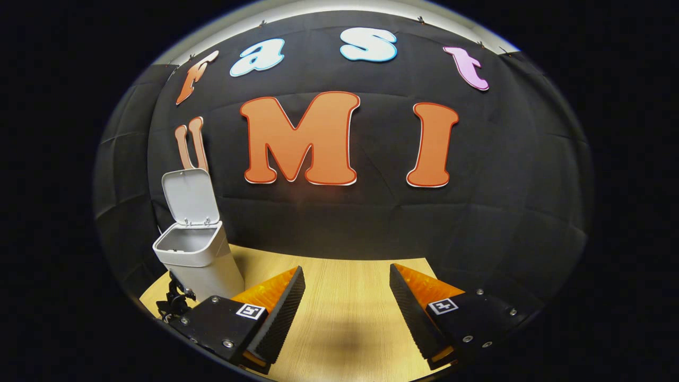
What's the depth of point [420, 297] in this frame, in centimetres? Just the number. 8.2
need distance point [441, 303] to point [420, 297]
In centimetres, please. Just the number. 2.1
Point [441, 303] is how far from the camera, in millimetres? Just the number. 63
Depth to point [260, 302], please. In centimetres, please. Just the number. 7.8
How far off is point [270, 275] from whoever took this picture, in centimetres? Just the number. 60.7
